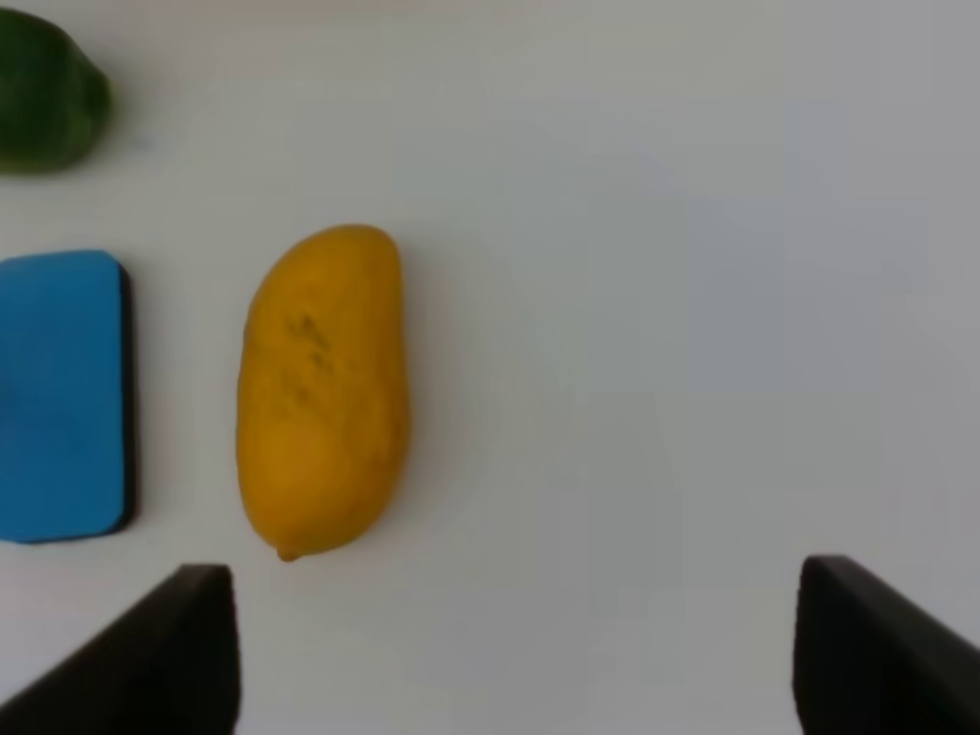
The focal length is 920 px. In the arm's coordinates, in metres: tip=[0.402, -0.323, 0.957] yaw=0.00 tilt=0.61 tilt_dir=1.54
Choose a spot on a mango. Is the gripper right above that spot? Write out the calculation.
Mango: pixel (325, 421)
Where the gripper would land: (491, 590)
Gap right in the picture ≈ -0.056 m
Gap up in the picture ≈ 0.056 m
Picture right, in the arm's axes = (cos(yaw), sin(yaw)) = (cos(0.00), sin(0.00)) = (1.000, 0.000)
Picture up, in the arm's axes = (-sin(yaw), cos(yaw)) = (0.000, 1.000)
Move = gap right × picture right + gap up × picture up = -0.056 × (1.000, 0.000) + 0.056 × (0.000, 1.000) = (-0.056, 0.056) m
Goal = tip + move = (0.402, -0.323) + (-0.056, 0.056) = (0.346, -0.267) m
Length of the move = √((-0.056)² + 0.056²) = 0.079 m
Lined up (within 0.02 m)? 0.079 ≥ 0.02, so no
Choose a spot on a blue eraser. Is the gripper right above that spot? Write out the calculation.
Blue eraser: pixel (66, 317)
Where the gripper would land: (491, 590)
Gap right in the picture ≈ -0.161 m
Gap up in the picture ≈ 0.104 m
Picture right, in the arm's axes = (cos(yaw), sin(yaw)) = (cos(0.00), sin(0.00)) = (1.000, 0.000)
Picture up, in the arm's axes = (-sin(yaw), cos(yaw)) = (0.000, 1.000)
Move = gap right × picture right + gap up × picture up = -0.161 × (1.000, 0.000) + 0.104 × (0.000, 1.000) = (-0.161, 0.104) m
Goal = tip + move = (0.402, -0.323) + (-0.161, 0.104) = (0.241, -0.219) m
Length of the move = √((-0.161)² + 0.104²) = 0.192 m
Lined up (within 0.02 m)? 0.192 ≥ 0.02, so no
